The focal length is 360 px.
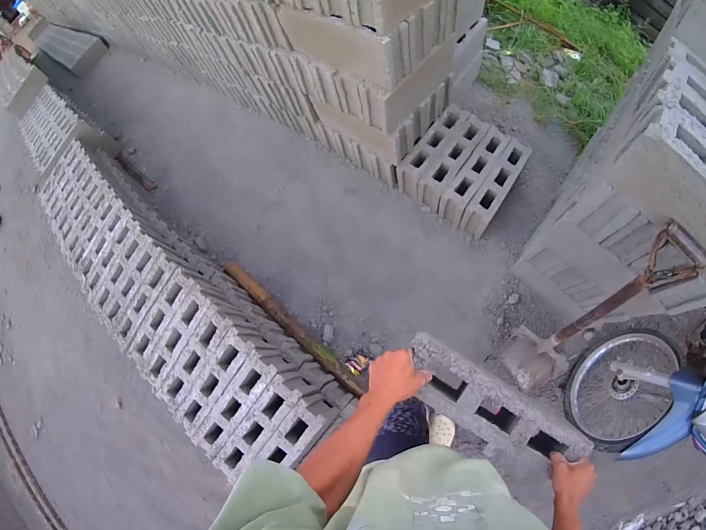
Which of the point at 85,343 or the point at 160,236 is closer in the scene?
the point at 160,236

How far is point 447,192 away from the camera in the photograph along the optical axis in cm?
124.7

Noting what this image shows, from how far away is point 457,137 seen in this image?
4.271ft

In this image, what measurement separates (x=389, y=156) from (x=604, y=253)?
2.579 ft

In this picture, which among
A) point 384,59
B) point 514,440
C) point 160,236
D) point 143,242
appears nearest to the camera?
point 514,440

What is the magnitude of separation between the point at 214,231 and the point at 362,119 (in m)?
0.934

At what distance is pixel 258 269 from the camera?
1532mm

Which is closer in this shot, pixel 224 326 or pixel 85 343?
pixel 224 326

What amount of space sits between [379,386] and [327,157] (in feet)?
4.246

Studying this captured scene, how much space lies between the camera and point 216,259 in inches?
62.70

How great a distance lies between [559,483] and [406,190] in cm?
122.4

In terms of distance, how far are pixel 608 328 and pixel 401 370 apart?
121.4 cm

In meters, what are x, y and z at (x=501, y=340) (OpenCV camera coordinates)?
(0.573, 0.287, 1.261)

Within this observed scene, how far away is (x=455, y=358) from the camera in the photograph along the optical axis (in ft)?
1.875

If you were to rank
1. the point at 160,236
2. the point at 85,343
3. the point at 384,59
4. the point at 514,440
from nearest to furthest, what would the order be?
the point at 514,440, the point at 384,59, the point at 160,236, the point at 85,343

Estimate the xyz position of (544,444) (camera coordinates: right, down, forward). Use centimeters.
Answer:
(38.6, 36.1, 57.3)

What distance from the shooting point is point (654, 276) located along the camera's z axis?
0.533 meters

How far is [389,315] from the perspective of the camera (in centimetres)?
137.9

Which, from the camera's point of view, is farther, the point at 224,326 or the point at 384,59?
the point at 224,326

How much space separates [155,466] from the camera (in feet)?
4.476

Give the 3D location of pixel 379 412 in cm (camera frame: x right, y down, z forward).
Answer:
(3.8, 21.9, 49.5)

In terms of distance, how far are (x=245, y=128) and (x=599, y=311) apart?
1811 mm

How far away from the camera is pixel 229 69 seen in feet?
4.624
